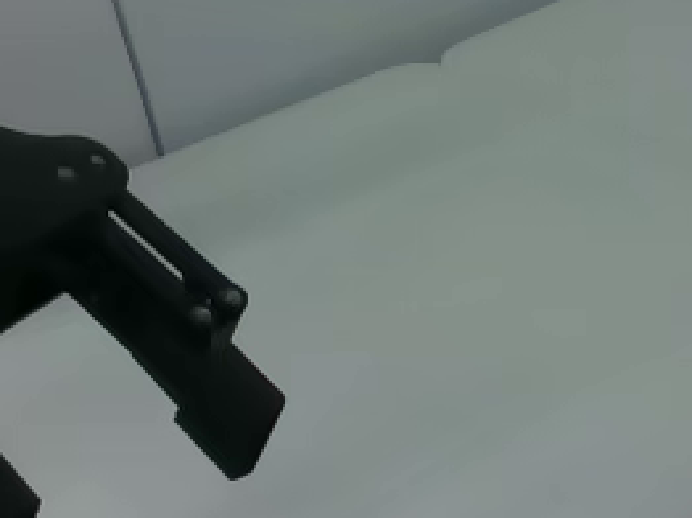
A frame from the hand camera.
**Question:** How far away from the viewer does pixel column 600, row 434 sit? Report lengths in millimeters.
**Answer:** It's roughly 522 mm from the lens.

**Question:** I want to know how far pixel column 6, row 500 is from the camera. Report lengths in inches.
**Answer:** The camera is 12.3 in from pixel column 6, row 500.

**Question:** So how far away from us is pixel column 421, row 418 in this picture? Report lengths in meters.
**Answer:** I'd say 0.558 m.

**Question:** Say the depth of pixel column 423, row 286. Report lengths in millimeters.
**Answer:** 646 mm, roughly.

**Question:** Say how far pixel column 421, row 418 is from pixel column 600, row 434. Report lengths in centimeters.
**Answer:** They're about 6.7 cm apart.

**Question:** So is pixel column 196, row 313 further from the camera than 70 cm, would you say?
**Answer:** no

